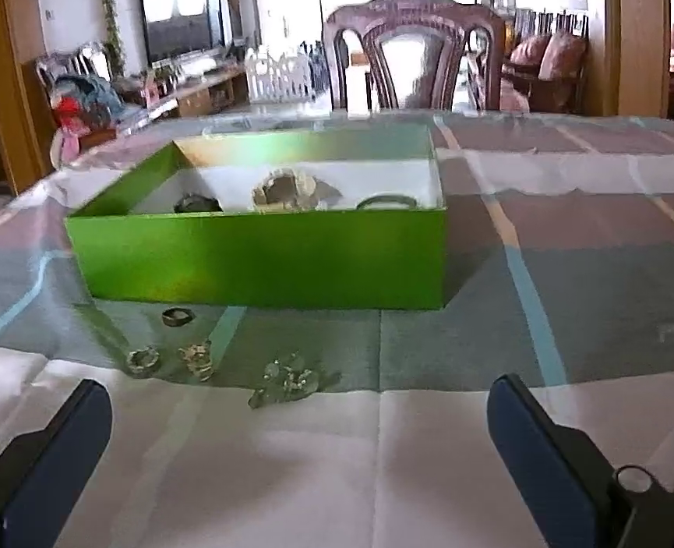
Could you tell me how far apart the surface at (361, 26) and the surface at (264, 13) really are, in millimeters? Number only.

5174

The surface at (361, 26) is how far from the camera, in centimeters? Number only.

105.6

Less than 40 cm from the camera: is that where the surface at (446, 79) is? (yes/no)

No.

